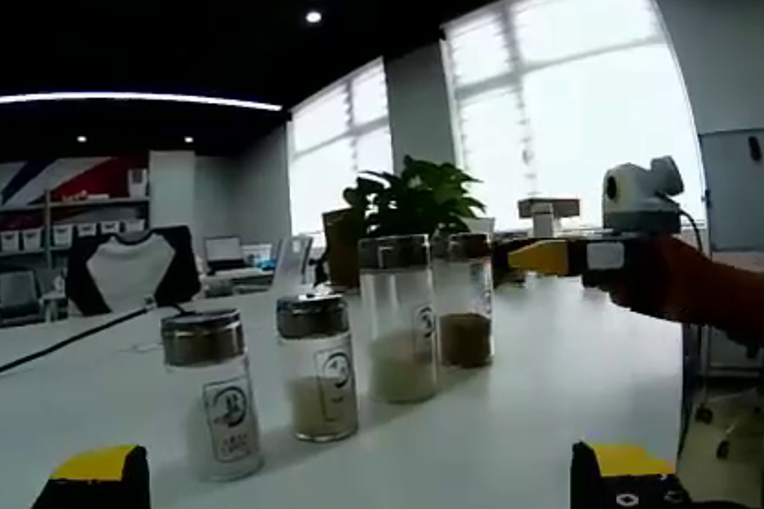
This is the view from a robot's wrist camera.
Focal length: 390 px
**Question:** Not the length, the width: how wide is the seasoning bottle seen at (310, 319)?
**Answer:** approx. 4.0 cm

**Question:** Distance, the seasoning bottle seen at (310, 319) to the metal lid seen at (209, 336)?
**Answer:** approx. 6.3 cm

**Question:** Which has more distance from the camera: the seasoning bottle seen at (310, 319) or the metal lid seen at (209, 336)?
**Answer:** the seasoning bottle

